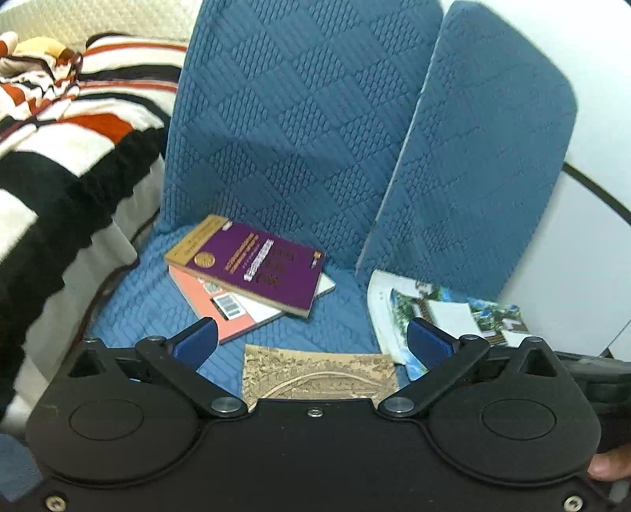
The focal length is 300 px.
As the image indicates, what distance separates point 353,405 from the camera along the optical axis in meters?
0.061

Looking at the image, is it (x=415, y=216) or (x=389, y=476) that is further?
(x=415, y=216)

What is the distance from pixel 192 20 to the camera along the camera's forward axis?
3.035 ft

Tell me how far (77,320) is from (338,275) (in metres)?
0.412

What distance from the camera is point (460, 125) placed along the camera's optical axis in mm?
376

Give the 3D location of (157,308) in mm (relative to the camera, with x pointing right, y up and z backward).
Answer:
(-204, -83, -343)

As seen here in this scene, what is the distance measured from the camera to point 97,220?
0.963 feet

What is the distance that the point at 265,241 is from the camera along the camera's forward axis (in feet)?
1.624

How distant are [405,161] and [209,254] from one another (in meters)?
0.328

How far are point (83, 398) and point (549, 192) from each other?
0.659m

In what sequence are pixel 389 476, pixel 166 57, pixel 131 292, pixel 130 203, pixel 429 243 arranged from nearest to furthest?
pixel 389 476, pixel 131 292, pixel 130 203, pixel 429 243, pixel 166 57

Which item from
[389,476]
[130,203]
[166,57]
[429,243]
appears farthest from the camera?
[166,57]

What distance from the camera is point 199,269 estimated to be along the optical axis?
15.48 inches

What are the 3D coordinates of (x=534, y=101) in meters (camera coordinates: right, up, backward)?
(0.372, 0.241, -0.336)

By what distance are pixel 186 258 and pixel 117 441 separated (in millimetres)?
393

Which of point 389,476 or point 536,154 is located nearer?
point 389,476

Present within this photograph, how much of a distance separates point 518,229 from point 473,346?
520 millimetres

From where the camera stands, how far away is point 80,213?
264 mm

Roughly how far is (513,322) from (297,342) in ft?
1.621

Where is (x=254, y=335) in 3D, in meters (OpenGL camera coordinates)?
(-0.074, -0.116, -0.361)

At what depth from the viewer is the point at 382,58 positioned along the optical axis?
1.180 feet

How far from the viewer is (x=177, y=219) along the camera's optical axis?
1.545 feet

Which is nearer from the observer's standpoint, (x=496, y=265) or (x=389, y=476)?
(x=389, y=476)
